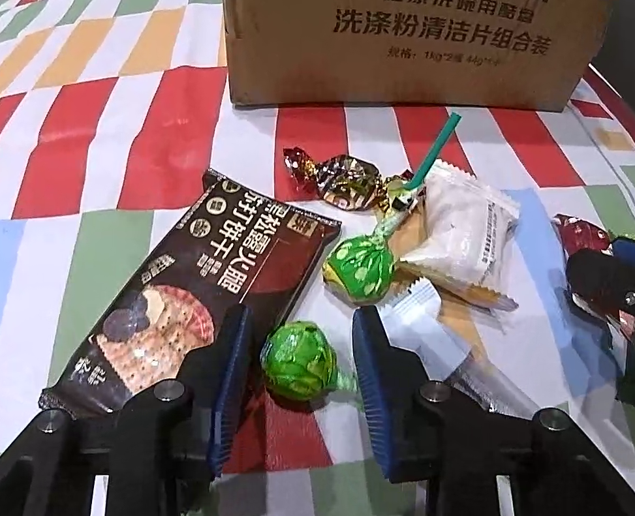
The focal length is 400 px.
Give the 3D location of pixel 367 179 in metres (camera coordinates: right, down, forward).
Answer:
(0.021, -0.033, 0.167)

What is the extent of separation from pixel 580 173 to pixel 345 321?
0.181 m

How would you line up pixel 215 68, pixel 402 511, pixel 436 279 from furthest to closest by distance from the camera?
1. pixel 215 68
2. pixel 436 279
3. pixel 402 511

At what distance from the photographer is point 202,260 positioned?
140 mm

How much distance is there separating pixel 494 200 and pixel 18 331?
0.211 m

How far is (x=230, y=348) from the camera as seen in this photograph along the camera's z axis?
3.96 inches

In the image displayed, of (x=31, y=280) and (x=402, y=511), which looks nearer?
(x=402, y=511)

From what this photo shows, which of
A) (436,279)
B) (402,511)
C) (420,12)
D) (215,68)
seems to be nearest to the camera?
(402,511)

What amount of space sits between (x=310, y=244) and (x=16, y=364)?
0.129 meters

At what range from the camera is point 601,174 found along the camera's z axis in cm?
21.1

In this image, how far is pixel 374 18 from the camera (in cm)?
16.7

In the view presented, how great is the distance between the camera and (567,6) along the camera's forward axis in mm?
160

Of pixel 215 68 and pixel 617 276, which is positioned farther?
pixel 215 68

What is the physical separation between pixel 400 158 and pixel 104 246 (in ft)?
0.488

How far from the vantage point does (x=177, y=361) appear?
0.392 ft

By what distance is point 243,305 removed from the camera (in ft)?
0.436

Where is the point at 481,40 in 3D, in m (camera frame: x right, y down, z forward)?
(0.092, -0.116, 0.182)

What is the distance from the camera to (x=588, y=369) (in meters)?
0.143

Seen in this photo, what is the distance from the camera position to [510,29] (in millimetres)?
176

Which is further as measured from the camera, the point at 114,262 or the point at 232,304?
the point at 114,262

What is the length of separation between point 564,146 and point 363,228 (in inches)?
6.36

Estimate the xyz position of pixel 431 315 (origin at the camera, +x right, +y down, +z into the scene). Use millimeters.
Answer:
(40, 20, 136)

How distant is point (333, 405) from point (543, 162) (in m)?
0.184
